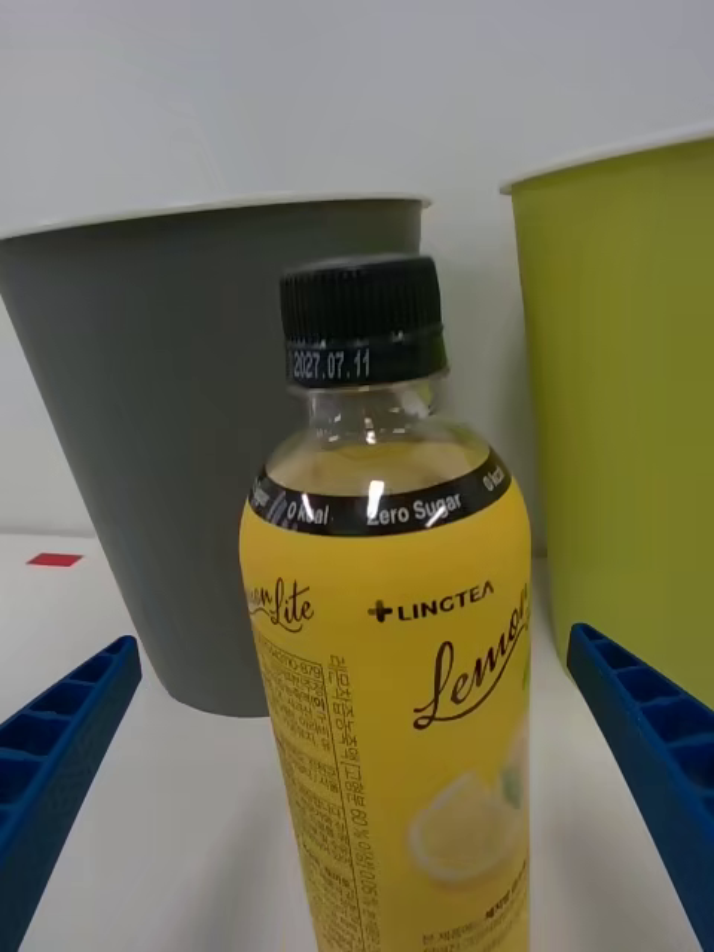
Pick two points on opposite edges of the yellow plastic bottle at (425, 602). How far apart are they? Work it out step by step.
Physical size: about 5.7 cm
Edges: (247, 602), (530, 602)
Size in the image = 530 - 247 = 283 px
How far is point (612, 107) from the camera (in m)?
0.30
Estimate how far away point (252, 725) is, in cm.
28.2
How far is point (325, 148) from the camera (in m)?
0.34
